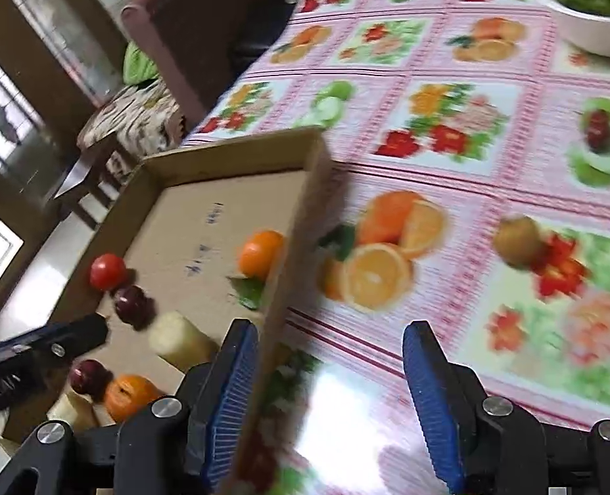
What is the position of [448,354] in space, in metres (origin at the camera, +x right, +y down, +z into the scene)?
(0.071, 0.054, 0.188)

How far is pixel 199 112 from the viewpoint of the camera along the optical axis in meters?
1.446

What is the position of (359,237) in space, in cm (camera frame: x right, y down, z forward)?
(3.5, -0.6, 25.9)

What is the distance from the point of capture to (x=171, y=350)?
0.717 ft

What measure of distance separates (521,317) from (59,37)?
349.0cm

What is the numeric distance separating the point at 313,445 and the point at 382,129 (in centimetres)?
24.1

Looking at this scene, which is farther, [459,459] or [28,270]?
[28,270]

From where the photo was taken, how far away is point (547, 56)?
0.273 metres

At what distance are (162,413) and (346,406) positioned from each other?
136 mm

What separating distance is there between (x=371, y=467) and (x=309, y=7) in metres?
0.561

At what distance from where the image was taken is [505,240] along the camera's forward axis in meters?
0.187

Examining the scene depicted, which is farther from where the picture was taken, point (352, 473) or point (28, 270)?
point (28, 270)

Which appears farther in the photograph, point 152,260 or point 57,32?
point 57,32

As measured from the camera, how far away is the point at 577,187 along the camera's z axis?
0.201 m

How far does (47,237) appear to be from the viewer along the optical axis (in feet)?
9.077

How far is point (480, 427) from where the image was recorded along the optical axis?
0.240 feet

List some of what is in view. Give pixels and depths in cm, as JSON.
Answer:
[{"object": "small brown fruit", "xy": [518, 241], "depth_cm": 18.3}]

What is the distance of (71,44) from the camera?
2.551 metres
